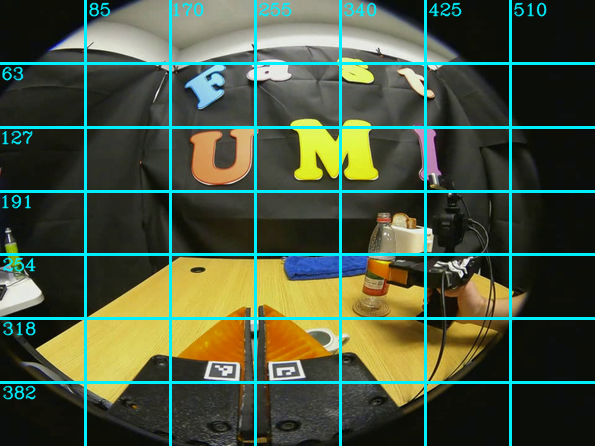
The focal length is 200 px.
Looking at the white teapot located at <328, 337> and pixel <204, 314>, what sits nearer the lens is the white teapot located at <328, 337>.
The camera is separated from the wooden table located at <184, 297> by 40.0 cm.
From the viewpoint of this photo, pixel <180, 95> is 71.5 cm away.
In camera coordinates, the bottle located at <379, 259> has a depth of 35.9 cm.
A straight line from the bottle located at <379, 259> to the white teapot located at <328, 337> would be 19.9 cm long.
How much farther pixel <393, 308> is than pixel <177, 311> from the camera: 5.4 cm.
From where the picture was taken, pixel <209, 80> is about 72.6 cm away.
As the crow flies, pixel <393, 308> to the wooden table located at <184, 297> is 50.8 cm.
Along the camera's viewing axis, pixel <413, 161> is 73.5 cm out.
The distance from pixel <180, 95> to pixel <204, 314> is 116.1 cm.
